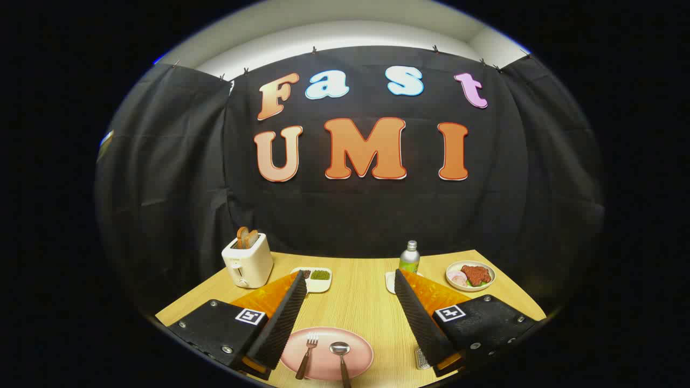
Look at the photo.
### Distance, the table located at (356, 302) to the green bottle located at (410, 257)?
22.8 cm

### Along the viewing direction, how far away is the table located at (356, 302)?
45.8 cm

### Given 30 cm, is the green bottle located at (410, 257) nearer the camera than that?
no

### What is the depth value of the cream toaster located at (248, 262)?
45.4 cm

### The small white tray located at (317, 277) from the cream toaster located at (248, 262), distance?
25.3 cm

